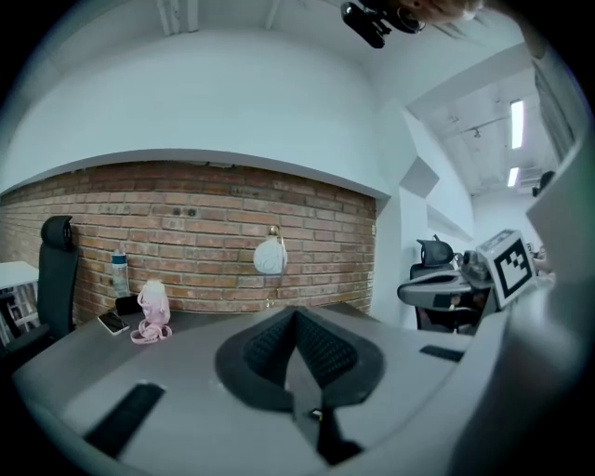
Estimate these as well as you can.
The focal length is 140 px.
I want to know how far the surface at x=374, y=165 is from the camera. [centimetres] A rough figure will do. Roughly 73 centimetres.
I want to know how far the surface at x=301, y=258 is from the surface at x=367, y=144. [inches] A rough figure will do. Roughly 31 inches.
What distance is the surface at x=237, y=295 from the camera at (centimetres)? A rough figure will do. Roughly 58 centimetres.
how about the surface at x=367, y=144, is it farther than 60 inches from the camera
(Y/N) N.
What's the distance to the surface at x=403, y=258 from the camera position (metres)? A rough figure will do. Roughly 0.71 metres.
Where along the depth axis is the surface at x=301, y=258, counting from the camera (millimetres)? Roughly 694 millimetres.
